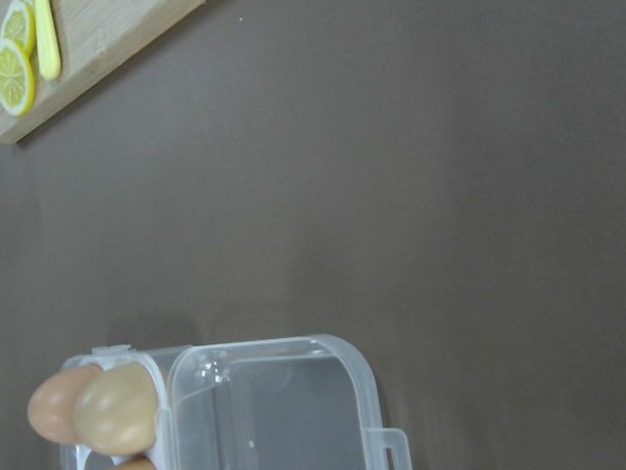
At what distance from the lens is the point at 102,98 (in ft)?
1.09

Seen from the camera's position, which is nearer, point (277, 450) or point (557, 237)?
point (557, 237)

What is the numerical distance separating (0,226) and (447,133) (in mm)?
435

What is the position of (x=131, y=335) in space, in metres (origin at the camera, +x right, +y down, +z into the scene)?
(-0.117, 0.065, 0.302)

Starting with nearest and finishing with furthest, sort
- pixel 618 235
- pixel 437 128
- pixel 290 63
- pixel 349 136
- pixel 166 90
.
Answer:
pixel 618 235 → pixel 437 128 → pixel 349 136 → pixel 290 63 → pixel 166 90

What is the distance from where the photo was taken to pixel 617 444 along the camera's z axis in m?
0.14

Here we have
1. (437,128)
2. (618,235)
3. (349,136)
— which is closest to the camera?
(618,235)

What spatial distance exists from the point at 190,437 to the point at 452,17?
21.4 cm

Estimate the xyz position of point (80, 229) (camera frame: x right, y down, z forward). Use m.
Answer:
(-0.172, -0.004, 0.346)

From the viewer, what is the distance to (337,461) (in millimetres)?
203

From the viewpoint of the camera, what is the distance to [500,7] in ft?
0.55

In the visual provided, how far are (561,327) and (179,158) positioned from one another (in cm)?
21.7

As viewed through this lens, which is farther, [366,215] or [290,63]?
[290,63]

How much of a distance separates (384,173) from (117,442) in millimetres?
170

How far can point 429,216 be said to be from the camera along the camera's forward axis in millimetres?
182

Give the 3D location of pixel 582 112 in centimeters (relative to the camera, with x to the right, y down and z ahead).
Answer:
(8.7, -3.9, 15.1)

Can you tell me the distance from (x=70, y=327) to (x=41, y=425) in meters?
0.13

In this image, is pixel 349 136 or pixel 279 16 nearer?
pixel 349 136

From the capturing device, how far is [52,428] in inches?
9.29

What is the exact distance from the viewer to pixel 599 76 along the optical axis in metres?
0.15

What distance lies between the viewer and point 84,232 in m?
0.34

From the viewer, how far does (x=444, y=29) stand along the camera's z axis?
18.0 centimetres

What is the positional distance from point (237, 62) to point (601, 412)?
0.730 ft
